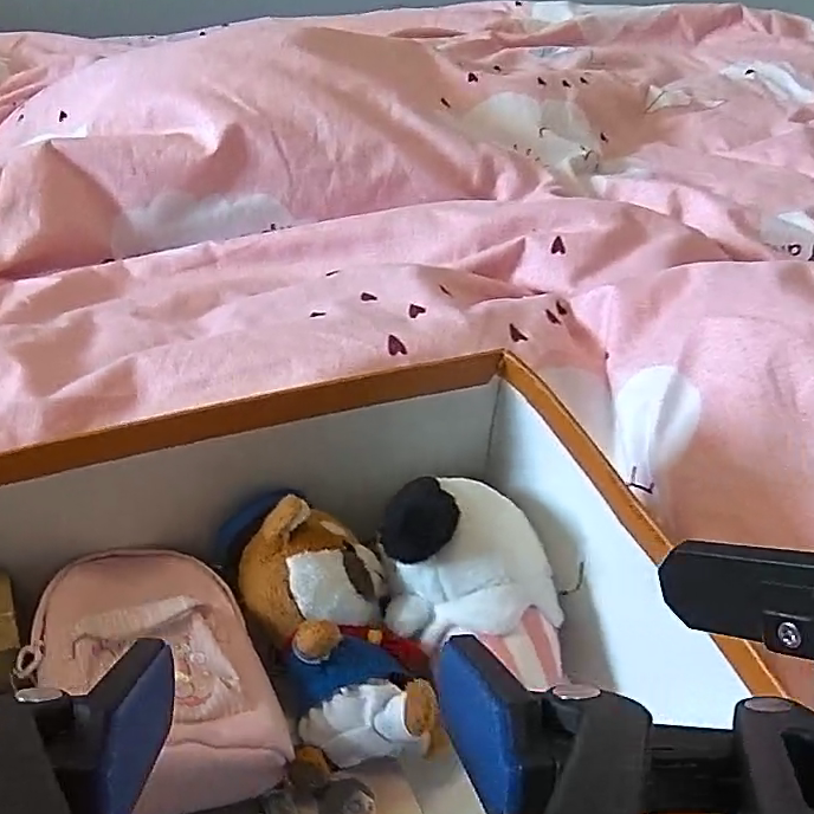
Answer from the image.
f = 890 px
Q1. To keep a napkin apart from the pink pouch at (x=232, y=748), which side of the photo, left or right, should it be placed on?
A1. Right.

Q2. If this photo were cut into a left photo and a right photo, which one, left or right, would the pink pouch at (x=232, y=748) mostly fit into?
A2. Left.

